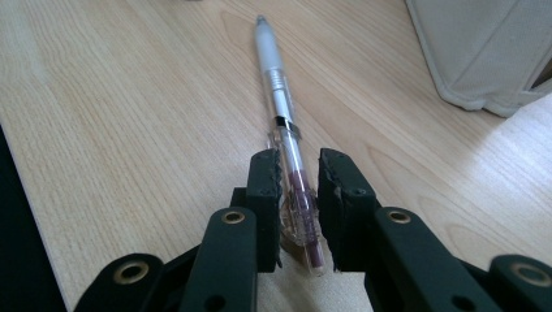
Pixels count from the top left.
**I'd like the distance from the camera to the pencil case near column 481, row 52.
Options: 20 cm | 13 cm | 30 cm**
13 cm

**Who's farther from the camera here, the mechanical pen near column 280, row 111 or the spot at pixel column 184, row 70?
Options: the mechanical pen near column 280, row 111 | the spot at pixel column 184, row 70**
the spot at pixel column 184, row 70

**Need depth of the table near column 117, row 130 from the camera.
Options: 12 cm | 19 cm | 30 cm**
12 cm

